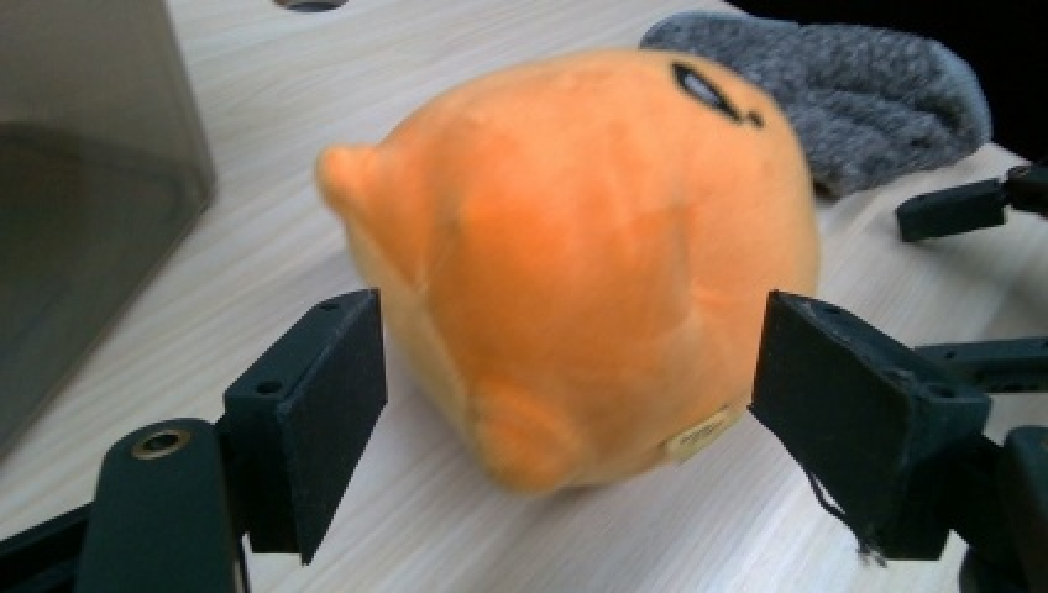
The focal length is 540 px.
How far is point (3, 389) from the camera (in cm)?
16.1
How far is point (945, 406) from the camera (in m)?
0.065
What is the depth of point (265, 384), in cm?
7.0
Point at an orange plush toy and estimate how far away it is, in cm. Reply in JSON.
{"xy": [582, 260], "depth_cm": 12.0}
